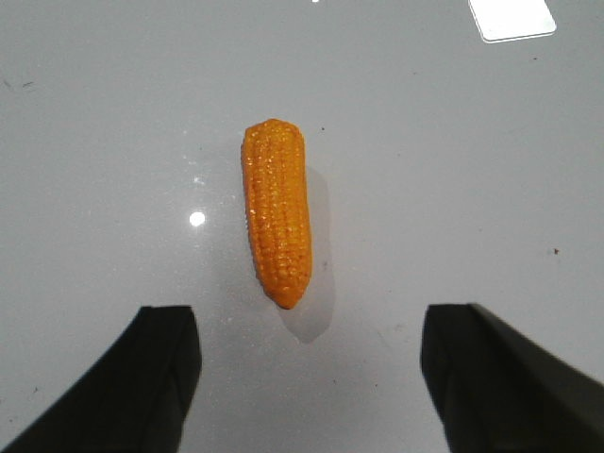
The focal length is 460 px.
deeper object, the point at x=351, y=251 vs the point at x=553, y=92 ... the point at x=553, y=92
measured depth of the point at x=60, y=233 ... 34.8 cm
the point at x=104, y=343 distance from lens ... 30.5 cm
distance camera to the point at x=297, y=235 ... 28.9 cm
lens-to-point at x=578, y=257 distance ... 30.3 cm
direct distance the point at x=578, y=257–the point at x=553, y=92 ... 14.3 cm
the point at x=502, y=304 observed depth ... 29.3 cm
